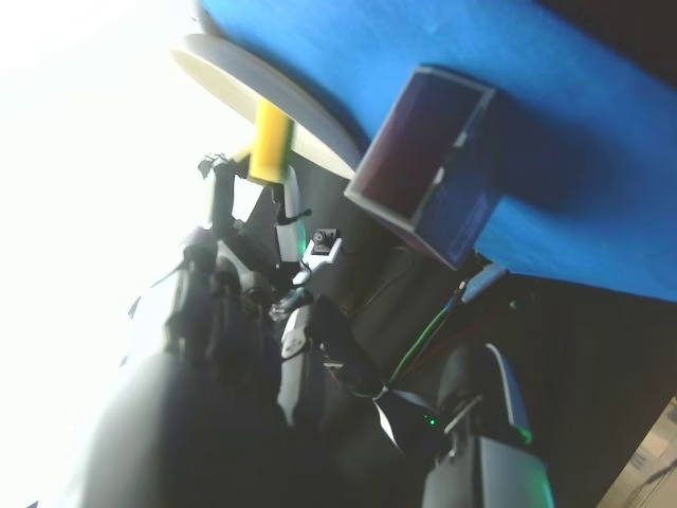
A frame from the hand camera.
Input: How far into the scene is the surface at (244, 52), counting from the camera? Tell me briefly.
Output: The distance between the lens and the surface at (244, 52) is 17.4 cm.
